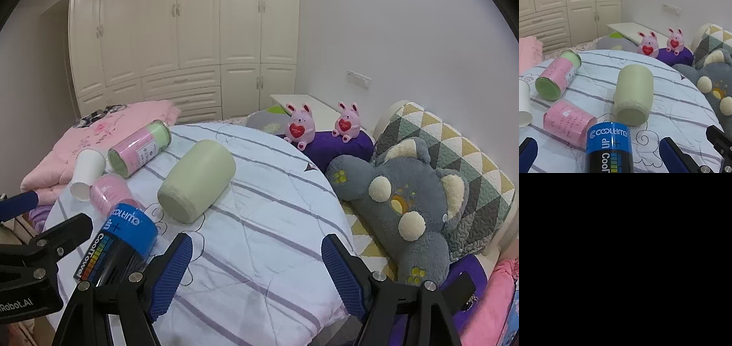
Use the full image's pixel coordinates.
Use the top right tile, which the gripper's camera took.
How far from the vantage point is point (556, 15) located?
1547 mm

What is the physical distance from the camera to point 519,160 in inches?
2.56

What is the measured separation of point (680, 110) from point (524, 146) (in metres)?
0.295

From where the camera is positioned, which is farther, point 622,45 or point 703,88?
point 622,45

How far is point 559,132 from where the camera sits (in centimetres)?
19.8

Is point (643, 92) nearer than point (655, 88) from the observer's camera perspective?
Yes

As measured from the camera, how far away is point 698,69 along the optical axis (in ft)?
2.642

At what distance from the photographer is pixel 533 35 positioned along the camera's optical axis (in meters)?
1.510

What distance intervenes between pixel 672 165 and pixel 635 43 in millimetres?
1283

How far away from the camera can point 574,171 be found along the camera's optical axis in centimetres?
18.3

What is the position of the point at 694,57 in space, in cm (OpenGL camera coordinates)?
(47.4, 19.6, -90.6)

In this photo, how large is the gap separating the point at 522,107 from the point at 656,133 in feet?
0.820

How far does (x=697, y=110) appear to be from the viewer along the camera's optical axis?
307 mm

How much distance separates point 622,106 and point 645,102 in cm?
4.0

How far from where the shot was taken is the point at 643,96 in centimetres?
24.8

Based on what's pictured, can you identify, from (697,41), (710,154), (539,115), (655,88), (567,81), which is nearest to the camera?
(710,154)

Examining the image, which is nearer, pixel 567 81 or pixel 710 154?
pixel 710 154

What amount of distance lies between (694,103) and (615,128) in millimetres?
228

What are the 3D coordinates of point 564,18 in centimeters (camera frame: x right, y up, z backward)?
(-73.9, 88.6, -162.7)

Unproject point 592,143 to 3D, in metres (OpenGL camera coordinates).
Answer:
(-0.040, -0.072, -0.172)

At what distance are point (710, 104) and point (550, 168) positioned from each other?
75.6 centimetres

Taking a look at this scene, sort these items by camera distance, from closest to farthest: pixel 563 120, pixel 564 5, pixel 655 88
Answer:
pixel 563 120, pixel 655 88, pixel 564 5

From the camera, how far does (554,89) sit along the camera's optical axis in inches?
10.86
